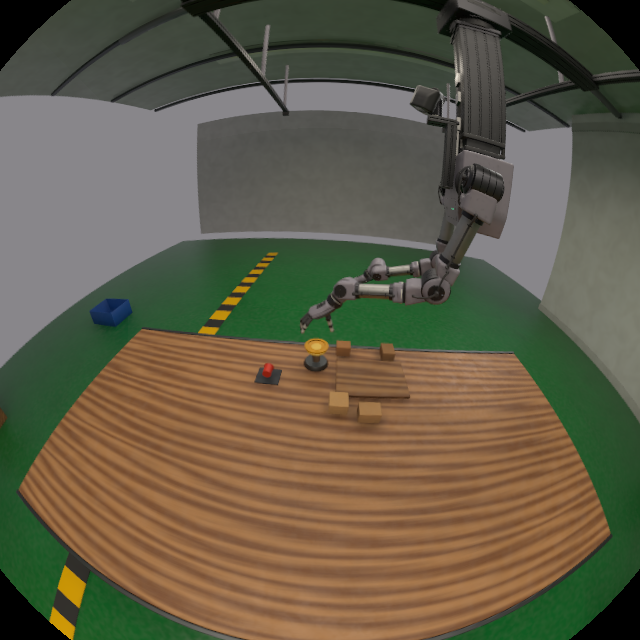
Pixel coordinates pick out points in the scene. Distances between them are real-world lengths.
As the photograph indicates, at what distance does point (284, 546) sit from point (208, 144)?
31.269 feet

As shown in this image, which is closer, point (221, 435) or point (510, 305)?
point (221, 435)

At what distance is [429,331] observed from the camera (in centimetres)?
278.7

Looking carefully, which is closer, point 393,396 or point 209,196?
point 393,396

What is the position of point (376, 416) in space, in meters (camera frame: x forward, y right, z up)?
(0.779, 0.194, -0.331)

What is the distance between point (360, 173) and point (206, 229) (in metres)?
5.704

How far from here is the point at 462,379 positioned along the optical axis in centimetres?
98.5

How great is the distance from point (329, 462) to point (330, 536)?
0.790 feet

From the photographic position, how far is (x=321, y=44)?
2010 mm

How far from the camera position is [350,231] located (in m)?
7.696

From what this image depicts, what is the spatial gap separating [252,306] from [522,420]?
3060 mm

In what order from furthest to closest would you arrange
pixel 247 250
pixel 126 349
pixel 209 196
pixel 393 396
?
pixel 209 196, pixel 247 250, pixel 126 349, pixel 393 396

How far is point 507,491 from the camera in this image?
495 millimetres

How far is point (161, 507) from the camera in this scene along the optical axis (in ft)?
1.489

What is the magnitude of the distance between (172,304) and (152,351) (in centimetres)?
248.4

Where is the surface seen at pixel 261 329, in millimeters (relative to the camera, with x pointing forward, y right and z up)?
(2695, -658, -107)

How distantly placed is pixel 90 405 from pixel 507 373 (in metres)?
2.029

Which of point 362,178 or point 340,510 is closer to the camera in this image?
point 340,510

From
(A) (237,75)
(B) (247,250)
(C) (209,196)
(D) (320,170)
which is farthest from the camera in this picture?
(C) (209,196)

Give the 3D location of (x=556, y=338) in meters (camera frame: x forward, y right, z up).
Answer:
(2.700, 3.933, -0.308)

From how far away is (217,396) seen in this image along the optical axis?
869 millimetres

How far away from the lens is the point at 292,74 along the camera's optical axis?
321.5cm

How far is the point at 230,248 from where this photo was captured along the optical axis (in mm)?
5840
